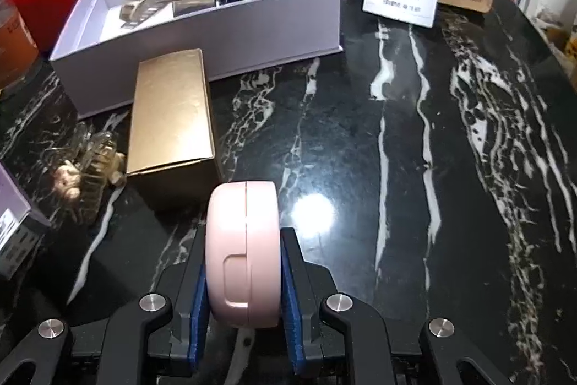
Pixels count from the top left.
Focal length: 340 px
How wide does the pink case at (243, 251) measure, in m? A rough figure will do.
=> 0.02 m wide.
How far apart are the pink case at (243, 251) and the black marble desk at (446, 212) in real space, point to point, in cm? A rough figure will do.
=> Estimated: 13 cm.
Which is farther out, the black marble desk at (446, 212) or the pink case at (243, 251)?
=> The more distant is the black marble desk.
